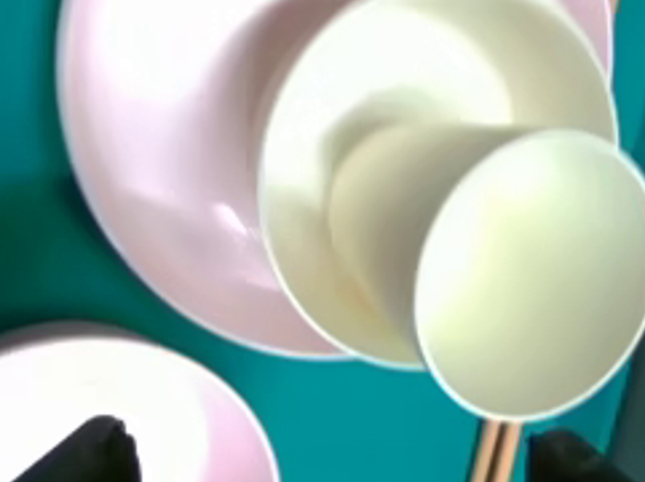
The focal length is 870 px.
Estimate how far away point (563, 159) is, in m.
0.23
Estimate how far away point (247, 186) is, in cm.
28.1
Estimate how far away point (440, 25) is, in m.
0.30
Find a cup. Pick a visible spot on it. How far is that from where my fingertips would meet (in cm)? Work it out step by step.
Where the fingertips would meet: at (325, 463), depth ≈ 9.5 cm
Cup: at (541, 274), depth ≈ 25.8 cm
Ahead = object depth - fingertip depth = 25.8 - 9.5 = 16.3 cm
Right of the fingertips ≈ 6.2 cm
Down from the fingertips ≈ 0.2 cm
Straight-line distance = √(ahead² + right² + down²) = √(16.3² + 6.2² + 0.2²) = 17.4 cm
